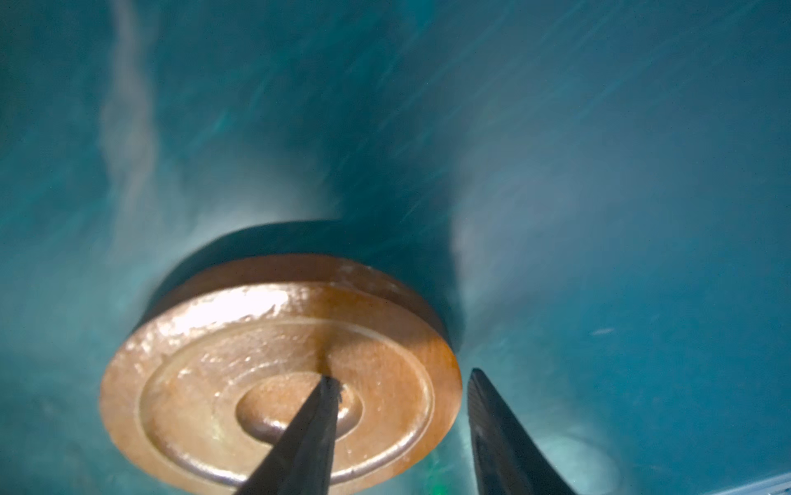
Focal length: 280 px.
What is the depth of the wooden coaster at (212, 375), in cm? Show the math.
Physical size: about 10.0 cm
Edge pixels: (104, 376), (460, 373)
Size in the image = sqrt((460 - 104)^2 + (376 - 373)^2) = 356 px
Depth = focal length * physical size / size in the image = 280 * 10.0 / 356 = 7.9 cm
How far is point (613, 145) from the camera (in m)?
0.075
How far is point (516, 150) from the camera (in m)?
0.072
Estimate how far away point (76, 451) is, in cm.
10.0
